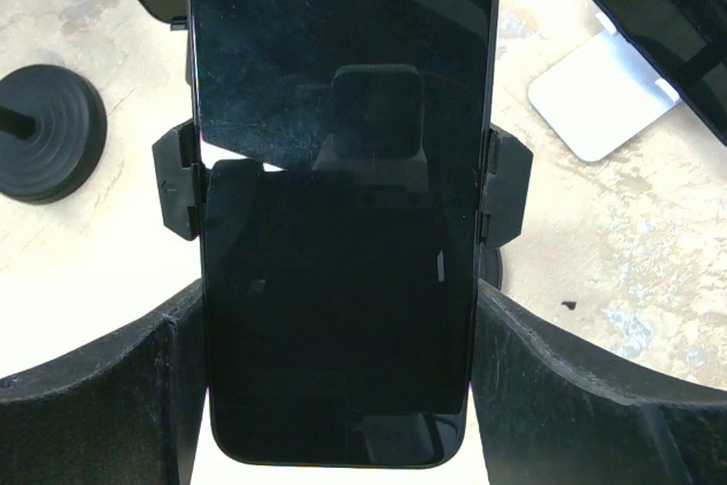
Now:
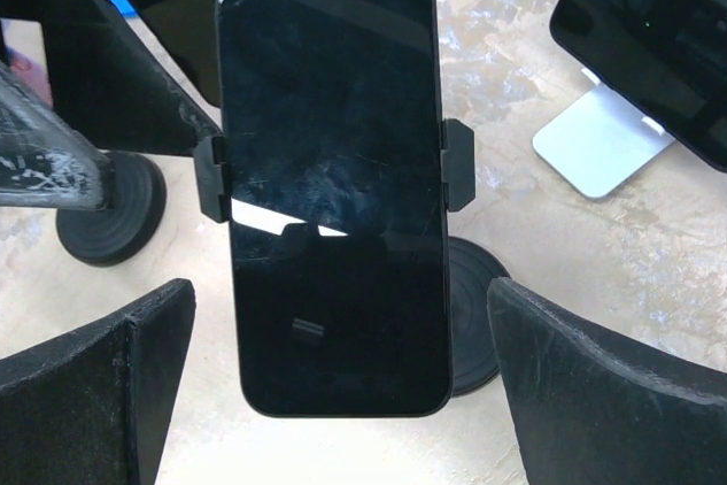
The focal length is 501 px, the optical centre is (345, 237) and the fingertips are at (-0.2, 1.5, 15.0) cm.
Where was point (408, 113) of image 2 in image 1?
[446, 116]
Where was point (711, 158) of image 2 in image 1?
[724, 134]
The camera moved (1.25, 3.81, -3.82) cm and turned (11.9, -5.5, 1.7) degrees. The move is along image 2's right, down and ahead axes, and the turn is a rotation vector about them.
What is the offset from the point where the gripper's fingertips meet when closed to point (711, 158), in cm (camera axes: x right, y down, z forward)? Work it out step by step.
Same point in image 1: (724, 134)
Lens distortion: small
Without the rotation = (724, 134) rotated by (-11.9, 5.5, -1.7) degrees = (793, 223)
Parallax in x = 793 − 711 = 82 px
Pixels from centre = 793 − 345 = 448 px
Depth = (focal length × move right − pixels from centre × move ahead) ÷ parallax = (501 × 1.25 − 448 × (-3.82)) ÷ 82 = (626.25 − (-1711.36)) ÷ 82 = 2337.61 ÷ 82 = 28.5 cm
Right of the camera ≈ 21.1 cm
Down from the camera ≈ -4.6 cm
Offset = (right, down, depth) − fingertips = (21.1, -4.6, 28.5) − (-0.2, 1.5, 15.0) = (21.3, -6.1, 13.5) cm
Is that point where the fingertips would close? no
